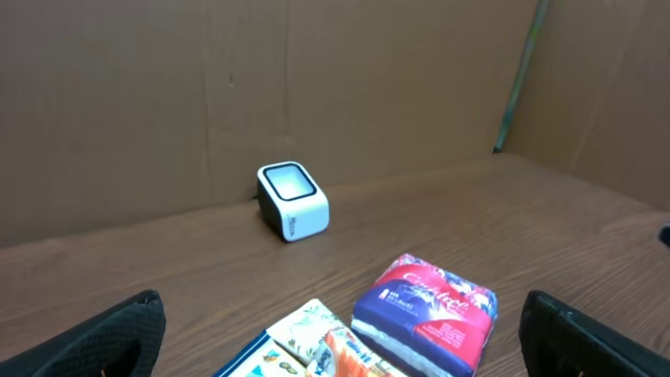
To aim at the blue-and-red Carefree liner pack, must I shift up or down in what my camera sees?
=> Down
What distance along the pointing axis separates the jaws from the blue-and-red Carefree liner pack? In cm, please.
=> 19.4 cm
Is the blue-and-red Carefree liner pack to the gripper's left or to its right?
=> Right
